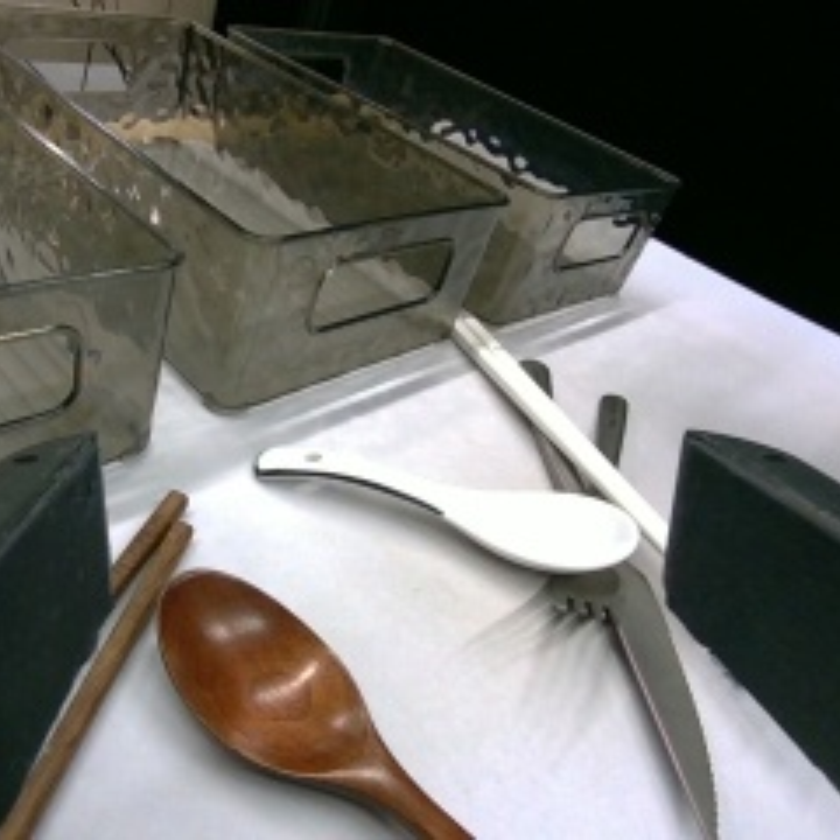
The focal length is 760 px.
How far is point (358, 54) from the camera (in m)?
0.585
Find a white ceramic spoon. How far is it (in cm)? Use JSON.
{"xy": [558, 533], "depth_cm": 26.7}
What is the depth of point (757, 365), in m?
0.463
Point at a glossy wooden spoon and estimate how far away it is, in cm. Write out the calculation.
Location: (264, 684)
Opposite edges: (261, 767), (352, 676)
Apparent span = √((352 - 261)² + (767 - 676)²) = 129 px
True span ≈ 3.3 cm
Depth = focal length · true span / apparent span = 760 · 3.3 / 129 = 19.4 cm
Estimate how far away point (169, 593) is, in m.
0.203
